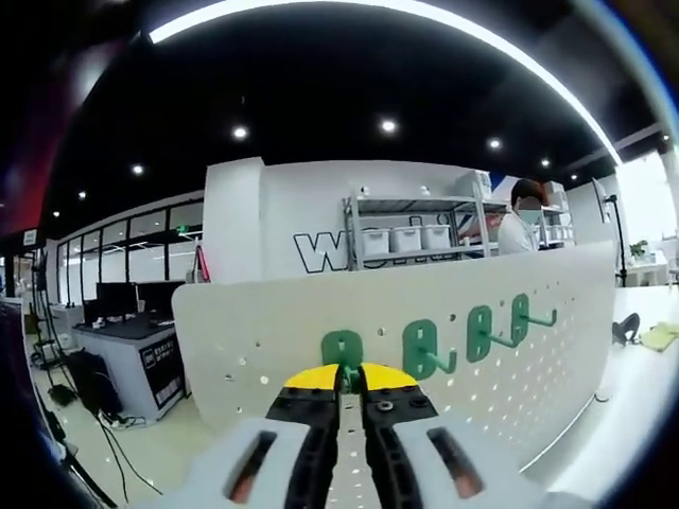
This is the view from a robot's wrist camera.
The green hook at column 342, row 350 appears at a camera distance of 0.127 m.
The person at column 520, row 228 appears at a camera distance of 1.083 m.
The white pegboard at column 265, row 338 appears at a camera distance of 0.123 m.
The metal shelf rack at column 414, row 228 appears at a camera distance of 2.119 m.
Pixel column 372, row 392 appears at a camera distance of 0.072 m.
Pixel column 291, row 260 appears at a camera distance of 2.516 m.
